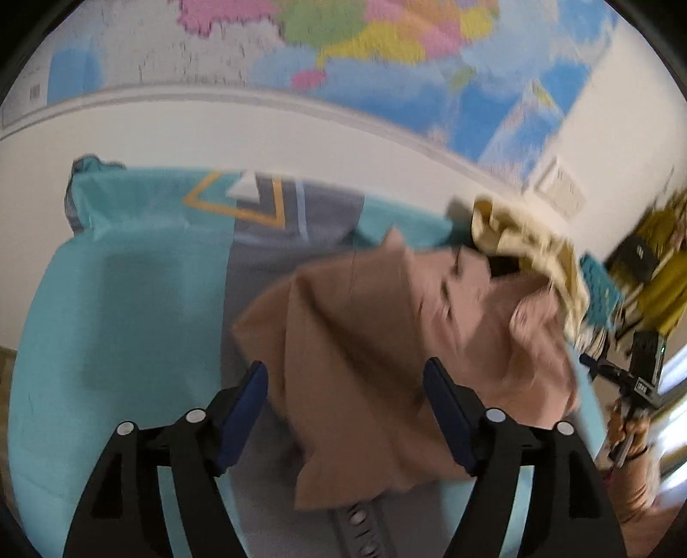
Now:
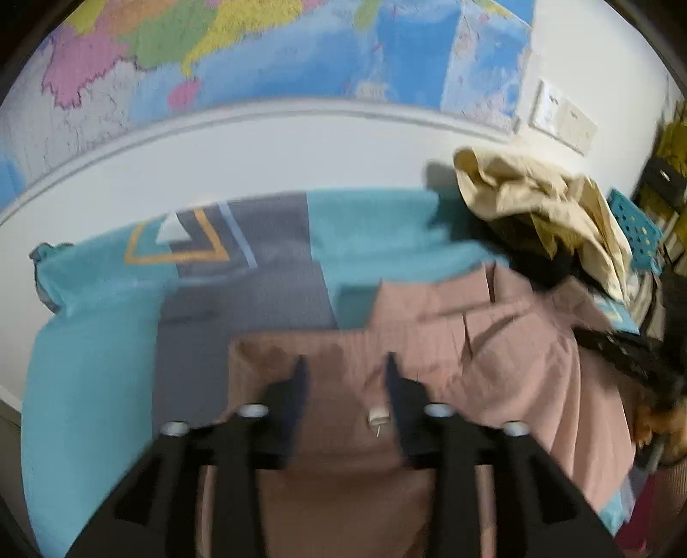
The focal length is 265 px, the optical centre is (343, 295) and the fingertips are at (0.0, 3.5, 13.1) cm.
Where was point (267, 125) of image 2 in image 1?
[359, 134]
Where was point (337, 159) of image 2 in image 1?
[396, 177]
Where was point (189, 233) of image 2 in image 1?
[260, 196]
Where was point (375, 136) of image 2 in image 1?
[427, 169]
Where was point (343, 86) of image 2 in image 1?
[423, 126]
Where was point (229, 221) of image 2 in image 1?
[299, 198]
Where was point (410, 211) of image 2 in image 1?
[429, 231]
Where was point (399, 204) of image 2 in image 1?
[424, 224]
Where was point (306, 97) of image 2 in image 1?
[395, 125]
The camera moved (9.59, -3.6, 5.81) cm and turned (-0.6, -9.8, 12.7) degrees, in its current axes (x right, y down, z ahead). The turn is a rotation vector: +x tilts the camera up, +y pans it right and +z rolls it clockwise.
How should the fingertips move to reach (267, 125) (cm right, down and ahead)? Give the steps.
Match in image 1: (359, 134)
Lens distortion: too large to triangulate
Depth ≈ 21.1 cm
Right of the camera ≈ -7.4 cm
Down from the camera ≈ -16.5 cm
From the fingertips = (right, down, depth) - fingertips = (-7.4, -16.5, 21.1) - (0.0, 3.5, 13.1) = (-7.4, -20.0, 8.0) cm
Between the fingers? no
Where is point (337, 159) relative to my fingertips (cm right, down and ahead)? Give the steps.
Match in image 1: (396, 177)
Lens distortion: small
With the camera's turn undone = (396, 177) rotated by (0.6, 9.8, -12.7) degrees = (416, 154)
Disparity in x = 416 - 337 = 79 px
Pixels from centre = 416 - 343 = 73 px
Depth = (focal length · move right - pixels from centre · move ahead) / disparity = (265 · 9.59 - 73 · 5.81) / 79 = (2541.35 - 424.13) / 79 = 2117.22 / 79 = 26.8 cm
Right of the camera ≈ -0.7 cm
Down from the camera ≈ -15.2 cm
From the fingertips = (right, down, depth) - fingertips = (-0.7, -15.2, 26.8) - (0.0, 3.5, 13.1) = (-0.7, -18.7, 13.7) cm
Between the fingers? no
